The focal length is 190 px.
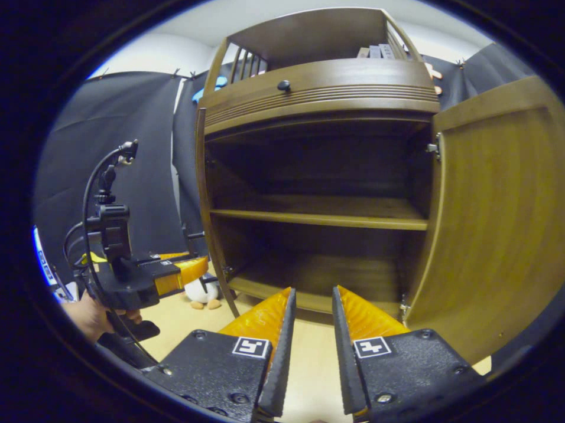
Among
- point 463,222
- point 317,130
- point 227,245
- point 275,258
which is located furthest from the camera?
point 275,258

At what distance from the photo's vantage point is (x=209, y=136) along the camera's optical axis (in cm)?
40.1

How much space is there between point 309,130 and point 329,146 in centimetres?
12.4

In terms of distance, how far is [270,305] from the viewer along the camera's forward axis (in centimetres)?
11.5

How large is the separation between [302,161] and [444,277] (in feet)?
1.751

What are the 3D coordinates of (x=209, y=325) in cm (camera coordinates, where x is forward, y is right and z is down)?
(47.6, -25.9, 41.2)

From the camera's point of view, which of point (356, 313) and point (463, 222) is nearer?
point (356, 313)

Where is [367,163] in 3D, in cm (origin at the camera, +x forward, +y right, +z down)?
(50.2, 24.7, -16.5)

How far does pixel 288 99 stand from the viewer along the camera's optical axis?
0.297m

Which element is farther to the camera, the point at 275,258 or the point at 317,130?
the point at 275,258

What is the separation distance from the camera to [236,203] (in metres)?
0.530

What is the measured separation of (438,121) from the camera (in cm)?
17.3

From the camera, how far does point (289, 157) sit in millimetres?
605

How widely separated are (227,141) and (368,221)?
43.1 centimetres

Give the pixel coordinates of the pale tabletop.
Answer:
(312, 358)

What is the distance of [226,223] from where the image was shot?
54.1cm

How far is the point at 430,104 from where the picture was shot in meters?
0.183

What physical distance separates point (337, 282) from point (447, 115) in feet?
1.800

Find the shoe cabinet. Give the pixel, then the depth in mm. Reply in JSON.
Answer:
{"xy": [318, 94], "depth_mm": 269}
